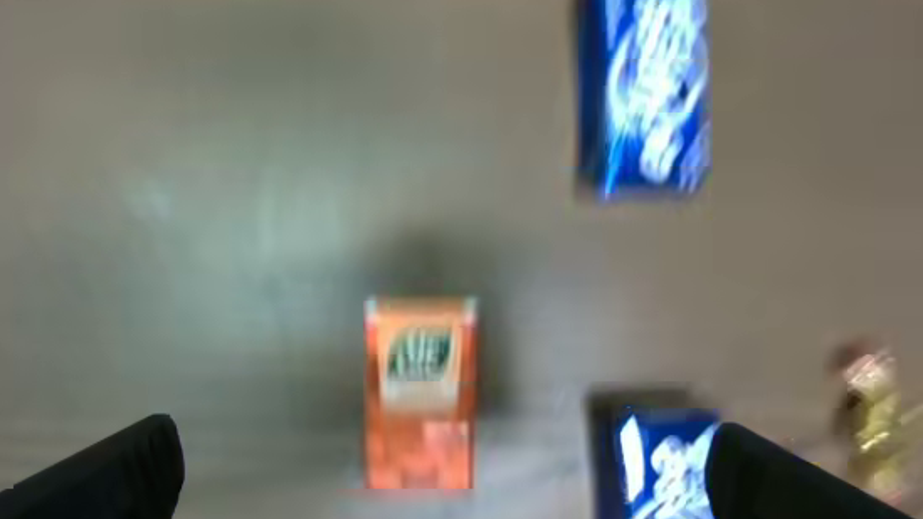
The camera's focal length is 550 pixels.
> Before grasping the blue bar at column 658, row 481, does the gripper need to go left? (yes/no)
no
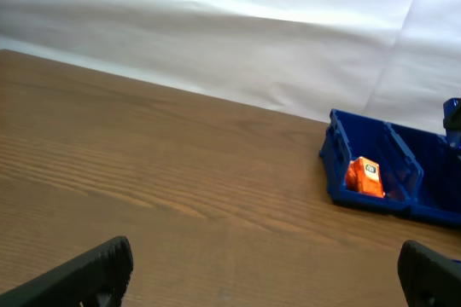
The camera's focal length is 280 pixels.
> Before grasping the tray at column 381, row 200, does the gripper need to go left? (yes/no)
no
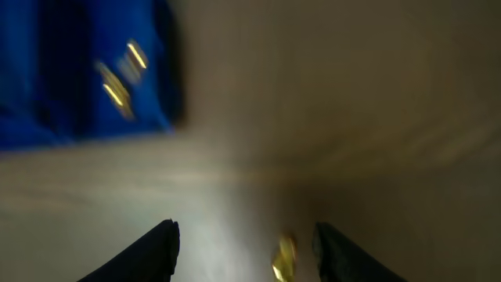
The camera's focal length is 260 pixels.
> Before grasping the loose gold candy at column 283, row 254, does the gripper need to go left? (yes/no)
no
